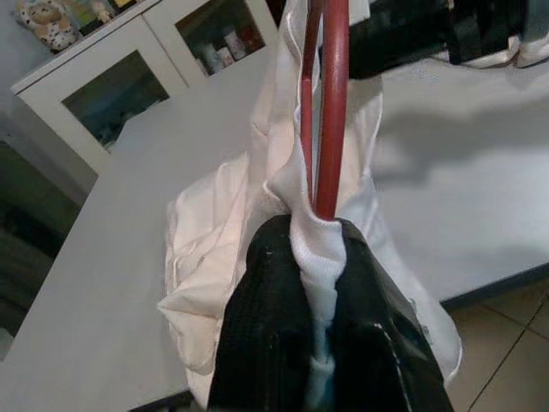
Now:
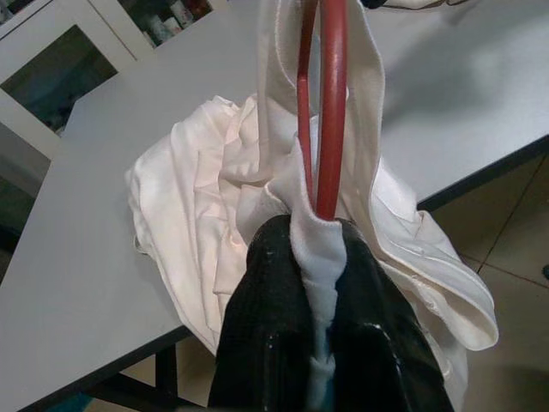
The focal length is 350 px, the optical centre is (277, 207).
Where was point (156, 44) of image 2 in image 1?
[208, 72]
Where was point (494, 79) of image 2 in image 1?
out of view
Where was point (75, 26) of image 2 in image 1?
[136, 51]
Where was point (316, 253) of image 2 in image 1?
moved
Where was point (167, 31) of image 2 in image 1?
[219, 59]
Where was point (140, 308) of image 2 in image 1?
[164, 355]
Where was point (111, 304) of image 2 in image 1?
[136, 344]
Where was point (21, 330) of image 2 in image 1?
[46, 354]
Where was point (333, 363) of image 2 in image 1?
on the gripper
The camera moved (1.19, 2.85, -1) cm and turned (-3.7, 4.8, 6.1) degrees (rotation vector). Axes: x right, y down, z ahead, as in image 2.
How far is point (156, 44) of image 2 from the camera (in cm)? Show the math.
Match in image 1: (208, 72)
Lens distortion: small
With the camera's turn undone = (208, 72) rotated by (3.7, -4.8, -6.1) degrees = (159, 52)
Disparity in y = 52 - 44 = 8 px, too small to triangulate
Depth ≈ 105.0 cm
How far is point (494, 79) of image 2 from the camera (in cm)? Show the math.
Match in image 1: out of view, so can't triangulate
Depth ≈ 27.8 cm
